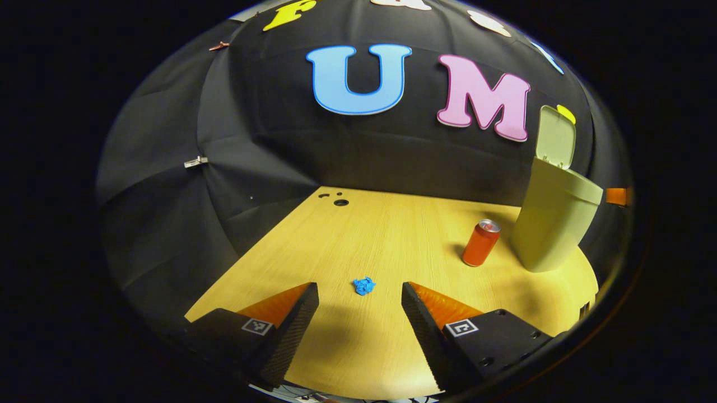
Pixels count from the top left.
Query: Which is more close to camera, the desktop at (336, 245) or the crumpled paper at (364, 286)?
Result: the crumpled paper
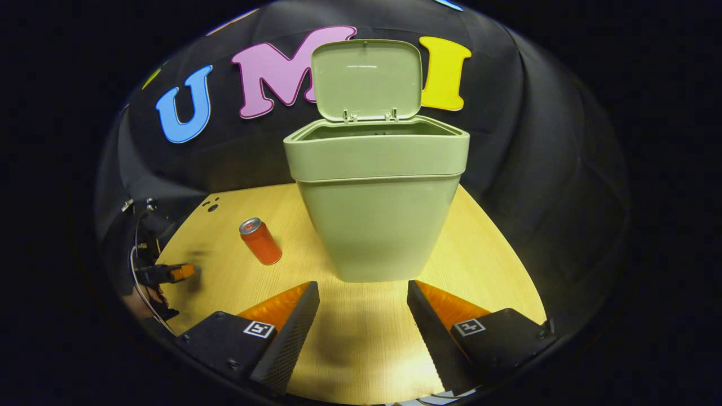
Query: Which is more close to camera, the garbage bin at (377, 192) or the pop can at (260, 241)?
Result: the garbage bin
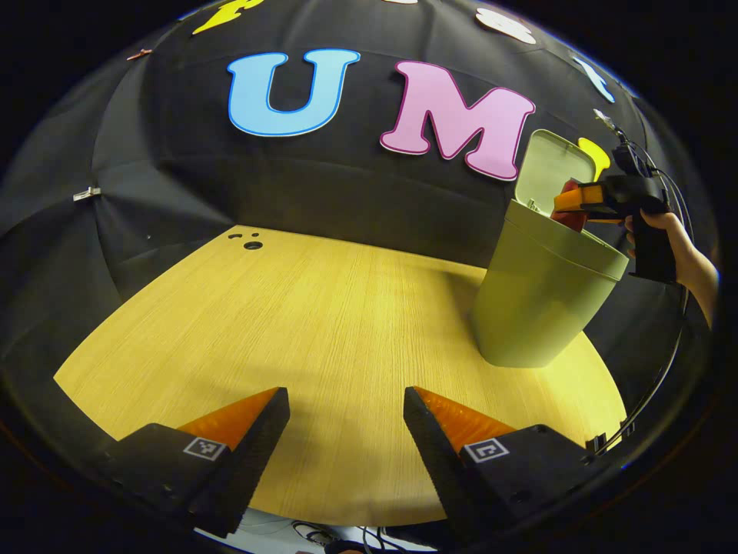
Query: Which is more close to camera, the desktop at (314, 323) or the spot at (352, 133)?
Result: the desktop at (314, 323)
